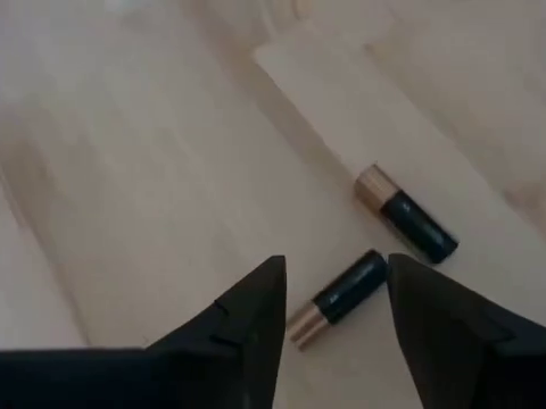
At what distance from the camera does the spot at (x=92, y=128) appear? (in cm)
around 19.9cm
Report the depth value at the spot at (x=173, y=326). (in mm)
around 160mm
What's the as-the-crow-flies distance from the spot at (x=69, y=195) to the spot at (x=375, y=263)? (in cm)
around 15.0cm
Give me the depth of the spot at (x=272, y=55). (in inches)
around 7.5in
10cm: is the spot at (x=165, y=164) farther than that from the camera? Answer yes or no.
yes
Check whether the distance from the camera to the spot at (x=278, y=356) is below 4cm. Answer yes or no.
no
